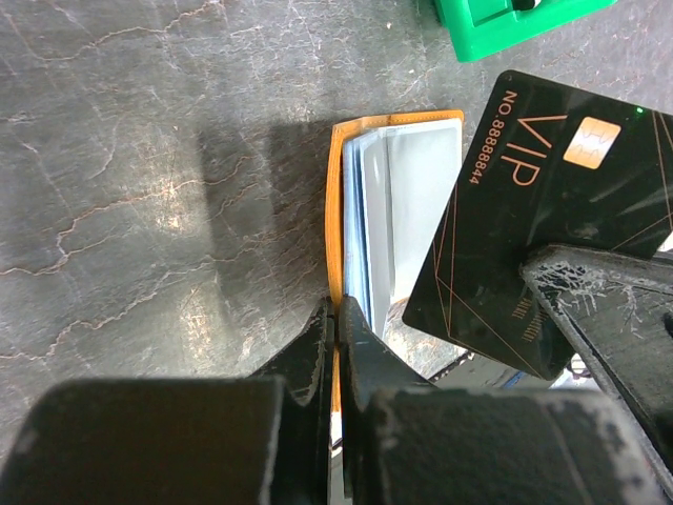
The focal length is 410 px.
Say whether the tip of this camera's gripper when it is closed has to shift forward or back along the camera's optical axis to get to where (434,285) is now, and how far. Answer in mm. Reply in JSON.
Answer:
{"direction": "back", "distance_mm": 19}

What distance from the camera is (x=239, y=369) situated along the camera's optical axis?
18.4 cm

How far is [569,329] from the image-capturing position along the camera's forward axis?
0.115 meters

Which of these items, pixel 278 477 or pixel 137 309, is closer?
pixel 278 477

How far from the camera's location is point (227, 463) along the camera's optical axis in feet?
0.098

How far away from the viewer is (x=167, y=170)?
0.146 m

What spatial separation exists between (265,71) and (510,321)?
0.129 m

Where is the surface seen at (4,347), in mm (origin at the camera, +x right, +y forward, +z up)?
(-104, 126, -29)

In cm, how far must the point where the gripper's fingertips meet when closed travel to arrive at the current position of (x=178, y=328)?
6.4

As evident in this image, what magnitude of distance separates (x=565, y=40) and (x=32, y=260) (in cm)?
36.7

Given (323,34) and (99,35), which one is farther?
(323,34)

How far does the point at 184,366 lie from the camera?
0.166 metres

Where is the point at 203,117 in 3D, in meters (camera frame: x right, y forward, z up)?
(-0.051, 0.150, 0.050)

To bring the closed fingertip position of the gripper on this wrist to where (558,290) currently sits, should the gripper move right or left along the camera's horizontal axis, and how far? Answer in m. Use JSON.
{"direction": "right", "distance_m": 0.061}

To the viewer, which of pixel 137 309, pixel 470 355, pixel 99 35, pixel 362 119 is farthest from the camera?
pixel 470 355

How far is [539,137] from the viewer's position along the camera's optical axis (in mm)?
102

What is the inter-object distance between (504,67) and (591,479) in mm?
291

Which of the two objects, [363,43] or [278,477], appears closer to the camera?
[278,477]

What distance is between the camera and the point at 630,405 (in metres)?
0.115

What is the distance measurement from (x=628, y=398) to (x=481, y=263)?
5.6cm

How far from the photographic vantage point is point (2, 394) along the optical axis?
0.420 feet

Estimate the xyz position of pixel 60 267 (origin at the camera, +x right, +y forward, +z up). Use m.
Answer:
(-0.091, 0.131, -0.005)

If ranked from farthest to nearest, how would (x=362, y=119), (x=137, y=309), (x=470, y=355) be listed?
(x=470, y=355) > (x=362, y=119) > (x=137, y=309)

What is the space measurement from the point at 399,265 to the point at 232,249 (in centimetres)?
9.8

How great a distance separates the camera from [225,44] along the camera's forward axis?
0.491 feet

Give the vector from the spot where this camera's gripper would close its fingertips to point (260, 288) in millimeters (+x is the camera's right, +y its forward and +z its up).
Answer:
(-34, 33, 4)
